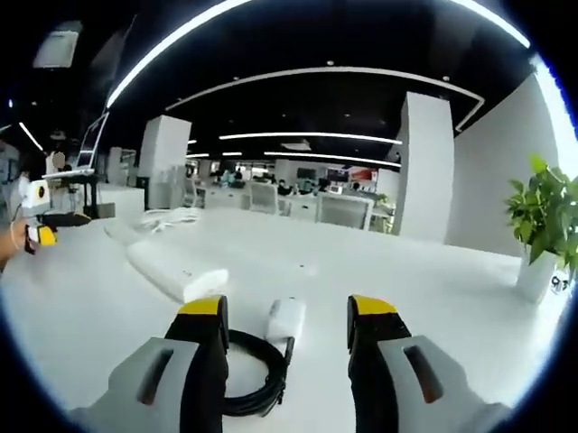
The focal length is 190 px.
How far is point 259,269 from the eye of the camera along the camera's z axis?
0.36m

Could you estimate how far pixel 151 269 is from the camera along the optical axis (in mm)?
226

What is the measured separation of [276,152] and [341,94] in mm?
2271

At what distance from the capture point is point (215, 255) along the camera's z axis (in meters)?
0.39

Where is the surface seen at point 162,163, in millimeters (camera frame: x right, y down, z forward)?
(-3102, -1287, 3847)

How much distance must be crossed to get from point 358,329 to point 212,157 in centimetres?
560.2

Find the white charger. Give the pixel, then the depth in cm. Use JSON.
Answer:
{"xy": [285, 317], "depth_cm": 16.2}

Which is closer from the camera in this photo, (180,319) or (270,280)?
(180,319)

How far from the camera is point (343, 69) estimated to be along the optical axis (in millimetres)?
1940

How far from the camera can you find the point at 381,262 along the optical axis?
1.508 feet

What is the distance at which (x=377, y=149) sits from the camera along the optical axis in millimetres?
4322

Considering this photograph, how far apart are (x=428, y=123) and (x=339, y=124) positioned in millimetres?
2318

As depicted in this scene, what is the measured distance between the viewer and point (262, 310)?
0.749ft

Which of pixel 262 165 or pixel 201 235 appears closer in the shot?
pixel 201 235

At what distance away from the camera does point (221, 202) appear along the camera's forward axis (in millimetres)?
2939

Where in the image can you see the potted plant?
(544, 225)

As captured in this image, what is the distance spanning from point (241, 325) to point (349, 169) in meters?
4.99

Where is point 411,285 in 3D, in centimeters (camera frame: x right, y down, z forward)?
(26.4, 14.9, 32.6)

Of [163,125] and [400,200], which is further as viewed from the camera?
[163,125]
